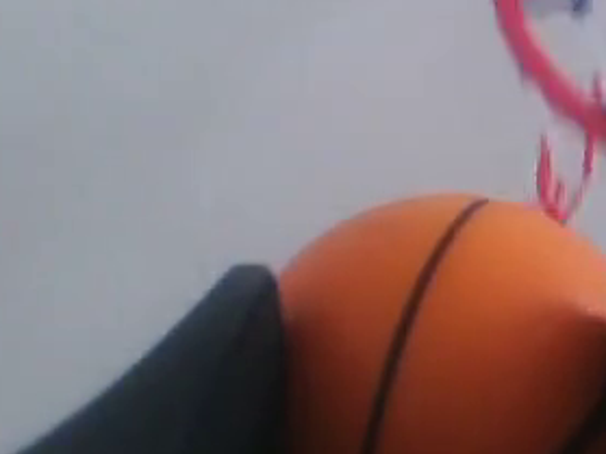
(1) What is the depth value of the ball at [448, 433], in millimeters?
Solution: Roughly 110 mm.
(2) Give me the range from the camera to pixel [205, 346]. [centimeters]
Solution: The camera is 9.7 cm from pixel [205, 346].
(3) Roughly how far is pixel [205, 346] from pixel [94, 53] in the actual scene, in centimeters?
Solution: 15.7 cm or so.
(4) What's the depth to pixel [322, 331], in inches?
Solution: Somewhere near 4.6 in.
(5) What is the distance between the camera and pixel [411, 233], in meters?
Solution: Pixel [411, 233] sits about 0.123 m away.
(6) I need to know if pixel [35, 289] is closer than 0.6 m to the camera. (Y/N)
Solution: Y
